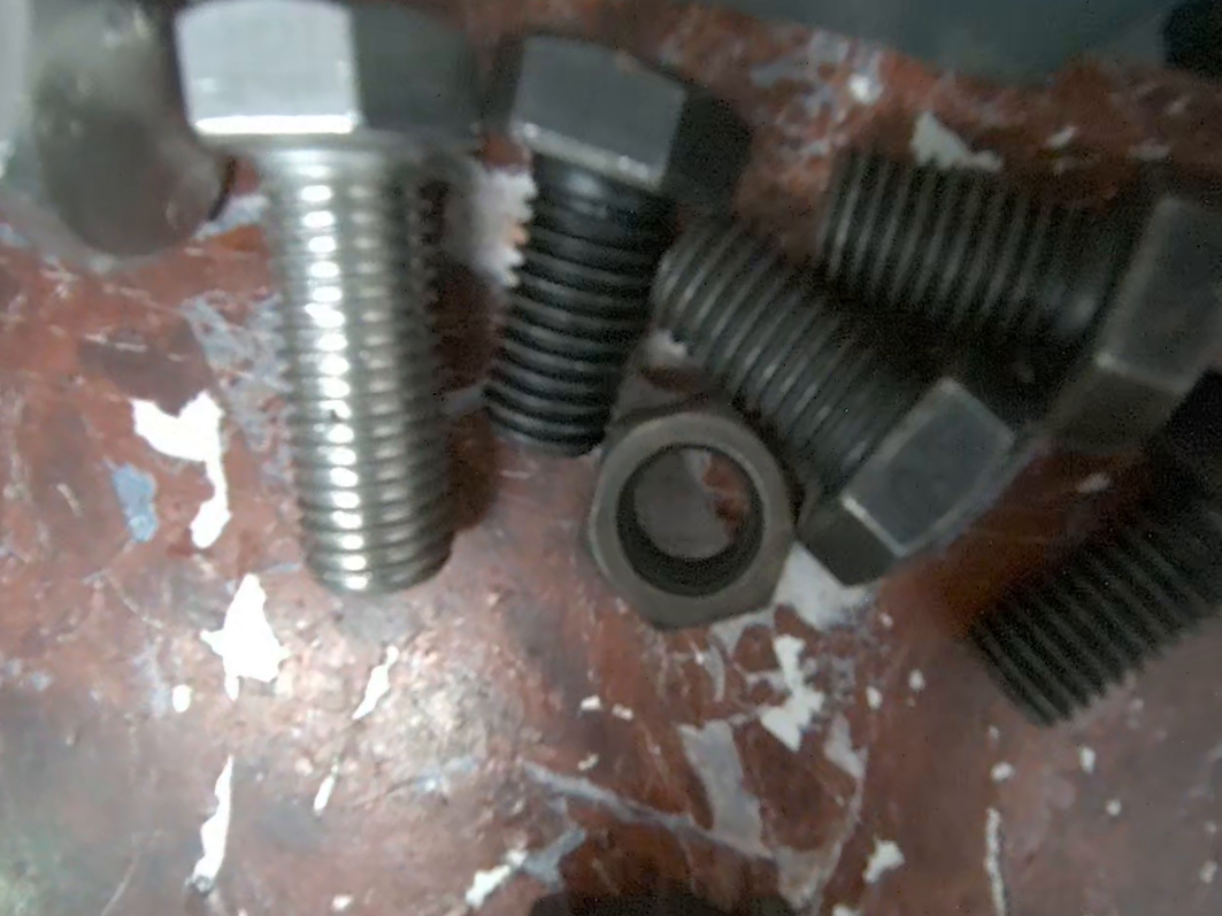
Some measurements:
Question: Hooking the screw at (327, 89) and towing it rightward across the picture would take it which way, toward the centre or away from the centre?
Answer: toward the centre

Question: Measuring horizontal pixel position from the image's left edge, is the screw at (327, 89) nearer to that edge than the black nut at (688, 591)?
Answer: yes

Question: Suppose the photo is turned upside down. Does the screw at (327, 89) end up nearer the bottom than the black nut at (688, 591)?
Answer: yes

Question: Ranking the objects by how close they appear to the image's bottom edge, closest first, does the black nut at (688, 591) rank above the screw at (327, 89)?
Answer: yes

